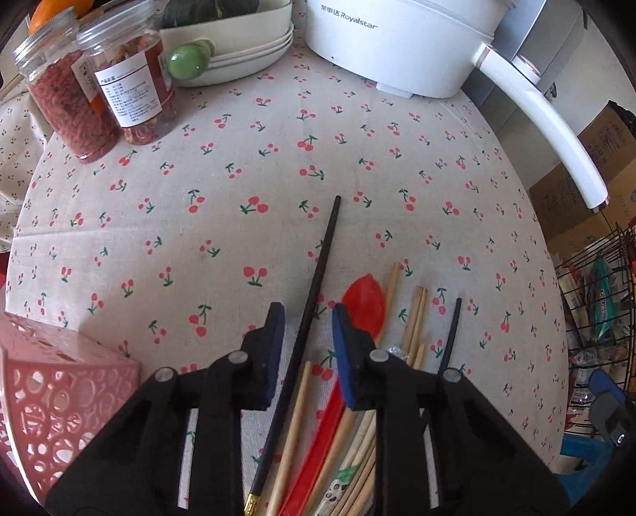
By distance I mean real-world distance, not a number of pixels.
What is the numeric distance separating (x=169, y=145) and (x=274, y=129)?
86 millimetres

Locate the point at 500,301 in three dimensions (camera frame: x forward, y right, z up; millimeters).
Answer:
(148, 155, -41)

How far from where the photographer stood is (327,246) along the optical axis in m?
0.146

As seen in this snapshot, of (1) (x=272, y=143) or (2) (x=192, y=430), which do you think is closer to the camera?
(2) (x=192, y=430)

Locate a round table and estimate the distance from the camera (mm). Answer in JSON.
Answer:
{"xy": [246, 222], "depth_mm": 146}

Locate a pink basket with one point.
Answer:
(59, 401)

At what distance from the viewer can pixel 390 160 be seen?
0.585ft

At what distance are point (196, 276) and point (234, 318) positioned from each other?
0.110 ft

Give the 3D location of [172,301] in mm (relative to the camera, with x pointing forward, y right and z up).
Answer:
(124, -78, -30)

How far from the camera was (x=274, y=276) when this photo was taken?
137mm

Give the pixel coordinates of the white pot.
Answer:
(397,43)

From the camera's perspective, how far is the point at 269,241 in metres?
0.144

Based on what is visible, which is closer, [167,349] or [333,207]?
[167,349]

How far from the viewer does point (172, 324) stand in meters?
0.120

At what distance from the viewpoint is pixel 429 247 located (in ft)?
0.512

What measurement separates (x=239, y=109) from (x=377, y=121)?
0.405ft

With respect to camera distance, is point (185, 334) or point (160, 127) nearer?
point (185, 334)

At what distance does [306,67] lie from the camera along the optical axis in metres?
0.214

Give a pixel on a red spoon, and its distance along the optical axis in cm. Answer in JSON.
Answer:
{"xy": [364, 306], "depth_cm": 13.0}

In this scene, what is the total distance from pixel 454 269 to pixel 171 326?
18.8 centimetres

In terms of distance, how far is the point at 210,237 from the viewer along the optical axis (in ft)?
0.460
